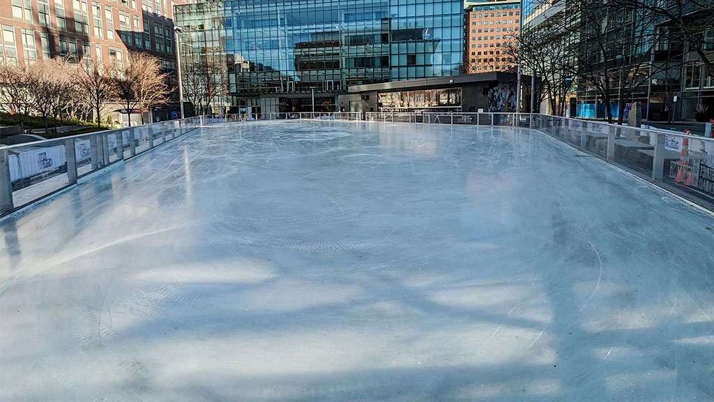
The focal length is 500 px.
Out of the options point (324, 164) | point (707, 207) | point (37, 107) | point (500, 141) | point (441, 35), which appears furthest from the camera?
point (441, 35)

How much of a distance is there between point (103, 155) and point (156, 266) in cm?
1060

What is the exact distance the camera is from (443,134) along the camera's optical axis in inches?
1142

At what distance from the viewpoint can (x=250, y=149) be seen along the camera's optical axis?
2161cm

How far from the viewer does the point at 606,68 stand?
2423cm

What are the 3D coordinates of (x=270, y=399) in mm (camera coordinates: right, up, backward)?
(-554, -1267, -3186)

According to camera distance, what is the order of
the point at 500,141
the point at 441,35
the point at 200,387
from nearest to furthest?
the point at 200,387, the point at 500,141, the point at 441,35

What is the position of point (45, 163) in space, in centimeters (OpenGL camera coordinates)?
(-652, 78, -1045)

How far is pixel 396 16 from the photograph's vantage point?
75625 millimetres

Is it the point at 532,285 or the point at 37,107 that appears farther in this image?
the point at 37,107

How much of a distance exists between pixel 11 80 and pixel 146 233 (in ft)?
108

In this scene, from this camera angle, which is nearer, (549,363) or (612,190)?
(549,363)

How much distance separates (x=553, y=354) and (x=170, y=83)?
7943 cm

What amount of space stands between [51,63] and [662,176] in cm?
4176

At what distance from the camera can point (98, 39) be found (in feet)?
218

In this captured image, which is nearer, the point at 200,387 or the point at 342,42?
the point at 200,387

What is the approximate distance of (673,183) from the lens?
9969mm

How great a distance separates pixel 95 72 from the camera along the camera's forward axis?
130ft

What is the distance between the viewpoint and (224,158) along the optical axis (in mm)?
17906

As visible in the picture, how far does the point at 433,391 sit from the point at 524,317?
56.8 inches

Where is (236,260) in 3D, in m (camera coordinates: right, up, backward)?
(-1.45, -0.71, -5.96)

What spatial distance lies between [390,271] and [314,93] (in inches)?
3010
